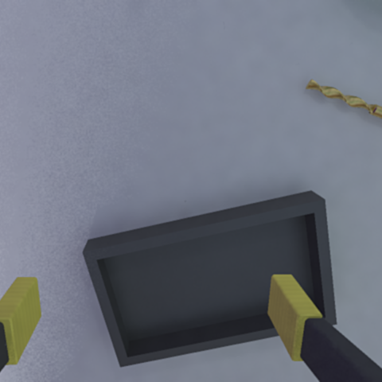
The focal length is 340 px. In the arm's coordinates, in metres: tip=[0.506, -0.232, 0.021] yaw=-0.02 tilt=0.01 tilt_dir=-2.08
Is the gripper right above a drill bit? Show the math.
Drill bit: pixel (363, 104)
Where the gripper would land: (155, 216)
Offset right in the image ≈ 0.127 m
Offset up in the image ≈ 0.075 m
Image right, in the arm's axes = (cos(yaw), sin(yaw)) = (cos(-0.02), sin(-0.02)) = (1.000, -0.020)
Image up, in the arm's axes = (-sin(yaw), cos(yaw)) = (0.020, 1.000)
Move = offset right * image right + offset up * image up = 0.127 * (1.000, -0.020) + 0.075 * (0.020, 1.000) = (0.129, 0.072) m
New position = tip + move = (0.506, -0.232) + (0.129, 0.072) = (0.635, -0.160) m
Distance to move = sqrt(0.129^2 + 0.072^2) = 0.148 m
Lined up (within 0.02 m)? 0.148 >= 0.02, so no
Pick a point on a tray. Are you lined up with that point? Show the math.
Tray: pixel (209, 276)
Where the gripper would land: (155, 216)
Offset right in the image ≈ 0.038 m
Offset up in the image ≈ -0.045 m
Image right, in the arm's axes = (cos(yaw), sin(yaw)) = (cos(-0.02), sin(-0.02)) = (1.000, -0.020)
Image up, in the arm's axes = (-sin(yaw), cos(yaw)) = (0.020, 1.000)
Move = offset right * image right + offset up * image up = 0.038 * (1.000, -0.020) + (-0.045) * (0.020, 1.000) = (0.037, -0.046) m
New position = tip + move = (0.506, -0.232) + (0.037, -0.046) = (0.543, -0.278) m
Distance to move = sqrt(0.037^2 + (-0.046)^2) = 0.059 m
Lined up (within 0.02 m)? 0.059 >= 0.02, so no
